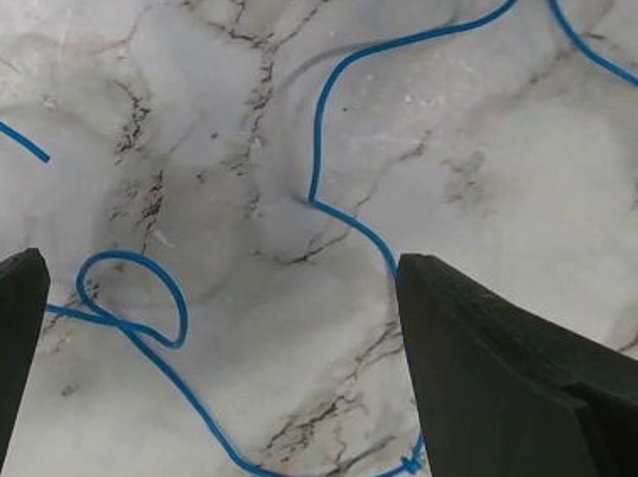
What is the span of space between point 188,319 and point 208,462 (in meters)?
0.047

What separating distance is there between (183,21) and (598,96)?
12.0 centimetres

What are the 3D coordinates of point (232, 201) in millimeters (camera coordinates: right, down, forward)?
(-24, -10, 179)

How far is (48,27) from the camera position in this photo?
0.506 ft

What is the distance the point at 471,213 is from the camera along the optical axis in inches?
7.73

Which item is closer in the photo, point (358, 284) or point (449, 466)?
point (449, 466)

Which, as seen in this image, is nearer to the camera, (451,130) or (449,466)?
(449,466)

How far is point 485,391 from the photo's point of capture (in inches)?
3.98

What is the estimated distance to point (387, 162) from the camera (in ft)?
0.609

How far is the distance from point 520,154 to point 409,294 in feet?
0.226

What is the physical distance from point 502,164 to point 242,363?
0.094 metres

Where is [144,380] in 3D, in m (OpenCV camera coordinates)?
(-0.050, 0.040, 0.188)

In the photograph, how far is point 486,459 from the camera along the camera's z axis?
10.1 cm

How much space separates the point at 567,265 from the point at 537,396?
136 millimetres

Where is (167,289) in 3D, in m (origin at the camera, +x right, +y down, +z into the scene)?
(-0.042, 0.014, 0.182)

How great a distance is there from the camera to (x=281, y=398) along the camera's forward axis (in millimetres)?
200

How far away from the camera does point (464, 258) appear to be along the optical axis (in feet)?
0.657

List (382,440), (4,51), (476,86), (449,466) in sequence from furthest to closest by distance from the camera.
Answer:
(382,440), (476,86), (4,51), (449,466)

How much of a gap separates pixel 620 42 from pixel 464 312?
12.1 cm

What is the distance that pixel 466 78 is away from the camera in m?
0.184

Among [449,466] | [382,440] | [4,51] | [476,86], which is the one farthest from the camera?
[382,440]

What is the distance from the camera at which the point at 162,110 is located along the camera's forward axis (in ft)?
0.548
